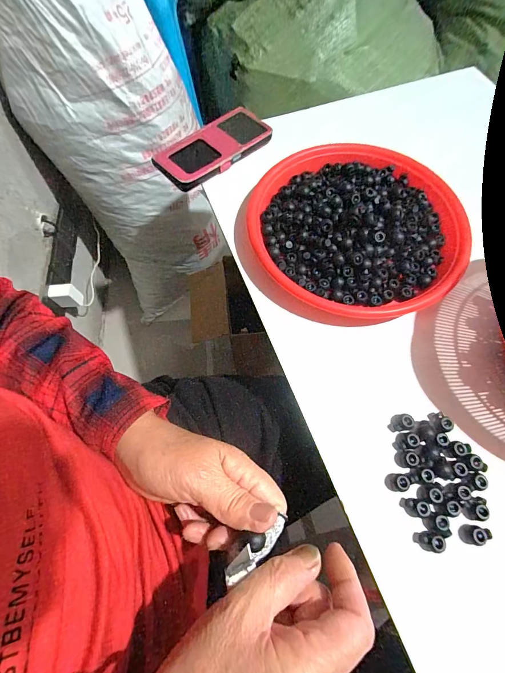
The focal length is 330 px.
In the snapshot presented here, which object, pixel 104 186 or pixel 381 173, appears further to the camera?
pixel 104 186

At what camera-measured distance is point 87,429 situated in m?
0.25

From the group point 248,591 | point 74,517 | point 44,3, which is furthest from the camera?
point 44,3

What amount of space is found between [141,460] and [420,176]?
0.46 meters

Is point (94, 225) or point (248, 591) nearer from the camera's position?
point (248, 591)

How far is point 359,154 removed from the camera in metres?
0.44

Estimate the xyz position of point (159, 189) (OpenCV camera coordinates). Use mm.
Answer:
(-187, -296, 664)

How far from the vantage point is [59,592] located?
0.656 ft

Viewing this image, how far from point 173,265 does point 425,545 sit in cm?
73.1

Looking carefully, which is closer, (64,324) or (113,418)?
(113,418)

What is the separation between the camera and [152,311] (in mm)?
909

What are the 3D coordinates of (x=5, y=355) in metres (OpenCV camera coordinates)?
(-0.203, 0.016, 0.272)

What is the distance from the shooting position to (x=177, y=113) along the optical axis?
0.60 m

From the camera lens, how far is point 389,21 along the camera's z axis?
810mm

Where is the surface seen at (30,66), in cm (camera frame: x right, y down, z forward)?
(-34.0, -41.4, 50.5)

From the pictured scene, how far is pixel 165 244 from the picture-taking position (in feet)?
2.52

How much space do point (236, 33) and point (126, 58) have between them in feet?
1.44

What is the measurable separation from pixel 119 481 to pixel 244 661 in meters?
0.14

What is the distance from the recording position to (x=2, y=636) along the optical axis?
16.1 cm

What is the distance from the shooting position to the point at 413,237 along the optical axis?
386 mm

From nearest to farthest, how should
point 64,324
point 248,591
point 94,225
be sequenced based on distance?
point 248,591 < point 64,324 < point 94,225

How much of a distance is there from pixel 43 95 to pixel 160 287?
0.43 meters

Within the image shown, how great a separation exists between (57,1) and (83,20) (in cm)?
3.3
